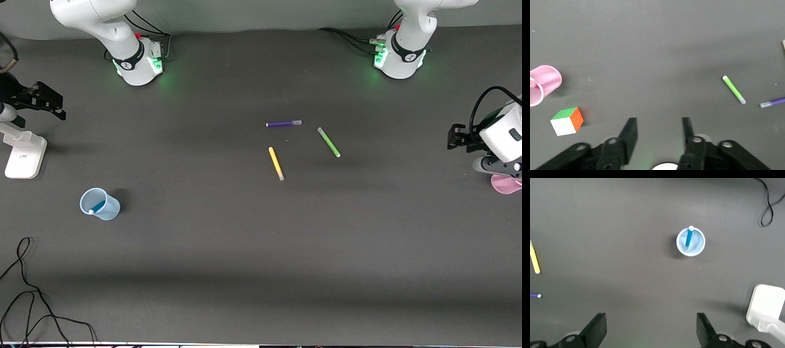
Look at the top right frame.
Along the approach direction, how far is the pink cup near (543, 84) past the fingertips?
around 28.7 cm
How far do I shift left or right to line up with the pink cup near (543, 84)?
left: 33.0 cm
